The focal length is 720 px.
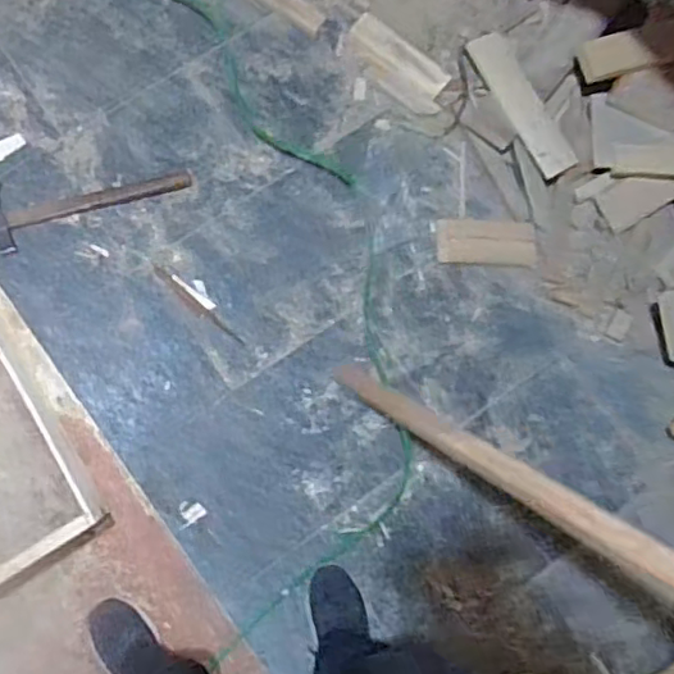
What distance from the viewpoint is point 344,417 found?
1406 mm

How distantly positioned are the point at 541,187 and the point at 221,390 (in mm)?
756

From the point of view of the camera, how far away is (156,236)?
138.8 centimetres

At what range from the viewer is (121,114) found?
142.2cm

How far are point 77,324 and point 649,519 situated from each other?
1.142m

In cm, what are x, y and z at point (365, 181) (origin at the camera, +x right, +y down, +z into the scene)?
(5.0, -30.8, 144.2)

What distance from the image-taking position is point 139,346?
1.343m

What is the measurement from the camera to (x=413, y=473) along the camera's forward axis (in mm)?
1414

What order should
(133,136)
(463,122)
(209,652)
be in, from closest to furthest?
(209,652) → (133,136) → (463,122)

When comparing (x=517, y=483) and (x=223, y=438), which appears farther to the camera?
(x=223, y=438)

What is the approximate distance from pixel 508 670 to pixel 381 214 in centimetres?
87.3

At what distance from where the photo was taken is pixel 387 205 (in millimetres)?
1475

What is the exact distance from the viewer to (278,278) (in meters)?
1.438

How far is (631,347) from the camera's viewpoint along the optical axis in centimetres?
152.3

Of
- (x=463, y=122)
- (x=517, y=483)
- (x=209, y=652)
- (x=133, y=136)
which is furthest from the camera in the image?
(x=463, y=122)

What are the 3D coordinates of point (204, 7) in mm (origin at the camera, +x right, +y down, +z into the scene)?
(-289, -718, 1516)

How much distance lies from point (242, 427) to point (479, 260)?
58.3 centimetres

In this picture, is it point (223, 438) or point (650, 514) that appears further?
point (650, 514)

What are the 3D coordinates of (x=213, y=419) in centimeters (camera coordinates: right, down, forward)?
(-23.6, 15.4, 134.8)

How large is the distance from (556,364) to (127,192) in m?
0.907

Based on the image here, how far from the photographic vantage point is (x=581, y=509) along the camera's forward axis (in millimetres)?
867

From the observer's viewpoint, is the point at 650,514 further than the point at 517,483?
Yes

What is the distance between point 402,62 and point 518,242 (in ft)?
1.455
